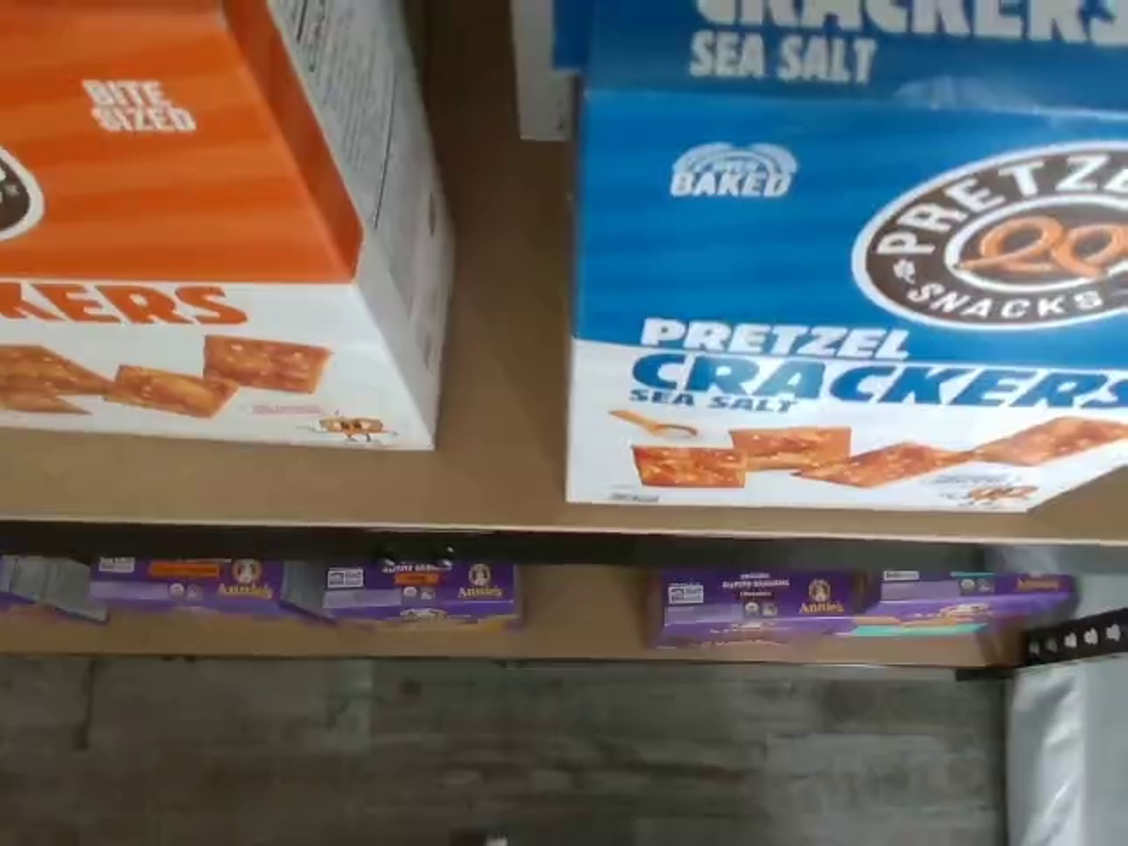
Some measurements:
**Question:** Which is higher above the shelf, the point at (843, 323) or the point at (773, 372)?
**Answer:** The point at (843, 323).

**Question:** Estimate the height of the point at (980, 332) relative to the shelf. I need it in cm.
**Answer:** Approx. 14.7 cm.

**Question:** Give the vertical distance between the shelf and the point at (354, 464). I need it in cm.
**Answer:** Approx. 0.0 cm.

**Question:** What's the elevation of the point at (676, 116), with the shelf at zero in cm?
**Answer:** Approx. 20.7 cm.

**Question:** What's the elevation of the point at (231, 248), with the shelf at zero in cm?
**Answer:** Approx. 14.7 cm.

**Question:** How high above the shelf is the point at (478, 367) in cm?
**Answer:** Approx. 0.0 cm.

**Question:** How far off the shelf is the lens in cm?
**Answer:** Approx. 32.6 cm.

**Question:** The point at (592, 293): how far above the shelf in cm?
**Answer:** Approx. 15.6 cm.

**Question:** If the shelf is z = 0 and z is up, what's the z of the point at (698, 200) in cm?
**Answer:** Approx. 18.8 cm.

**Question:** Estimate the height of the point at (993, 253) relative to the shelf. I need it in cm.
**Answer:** Approx. 17.5 cm.

